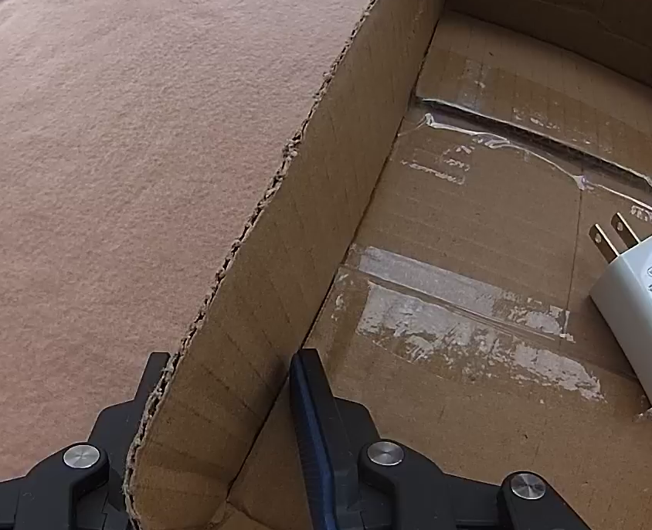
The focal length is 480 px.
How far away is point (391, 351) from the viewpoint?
0.451ft

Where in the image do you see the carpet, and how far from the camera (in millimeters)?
(30,163), 174 millimeters

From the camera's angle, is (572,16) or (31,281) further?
(572,16)

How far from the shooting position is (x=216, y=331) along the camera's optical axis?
3.30 inches

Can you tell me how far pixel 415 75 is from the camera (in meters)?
0.189

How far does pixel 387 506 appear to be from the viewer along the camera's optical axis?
7.4 centimetres

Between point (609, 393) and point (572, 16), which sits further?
point (572, 16)

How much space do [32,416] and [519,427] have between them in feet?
0.493

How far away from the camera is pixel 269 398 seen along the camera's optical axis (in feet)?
0.405

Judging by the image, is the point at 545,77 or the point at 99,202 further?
the point at 545,77

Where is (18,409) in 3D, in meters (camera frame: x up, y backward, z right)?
(-0.049, -0.126, -0.098)

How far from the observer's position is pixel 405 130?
0.587 ft

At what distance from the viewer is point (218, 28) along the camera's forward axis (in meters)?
0.215

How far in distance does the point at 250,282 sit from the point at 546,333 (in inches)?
3.95

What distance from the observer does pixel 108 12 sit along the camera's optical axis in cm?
22.7

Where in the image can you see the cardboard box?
(285,263)

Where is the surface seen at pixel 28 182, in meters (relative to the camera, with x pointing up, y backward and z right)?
(0.034, -0.169, -0.124)

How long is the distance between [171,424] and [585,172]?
0.579 feet

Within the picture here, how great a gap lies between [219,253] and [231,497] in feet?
0.258
